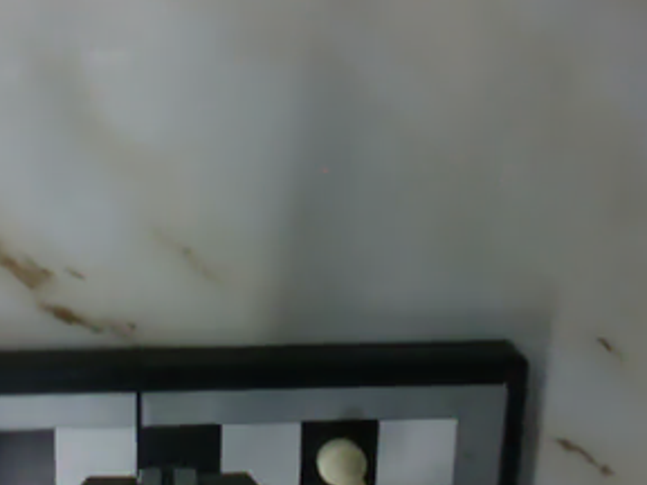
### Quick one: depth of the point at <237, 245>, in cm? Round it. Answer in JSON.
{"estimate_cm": 28}

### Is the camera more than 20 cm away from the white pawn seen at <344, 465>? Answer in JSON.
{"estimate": true}

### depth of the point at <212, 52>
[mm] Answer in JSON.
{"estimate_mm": 258}

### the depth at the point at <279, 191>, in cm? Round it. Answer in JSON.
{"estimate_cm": 27}

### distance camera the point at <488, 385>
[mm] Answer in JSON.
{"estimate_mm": 288}

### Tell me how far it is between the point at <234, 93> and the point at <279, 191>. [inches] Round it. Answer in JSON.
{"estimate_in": 1}

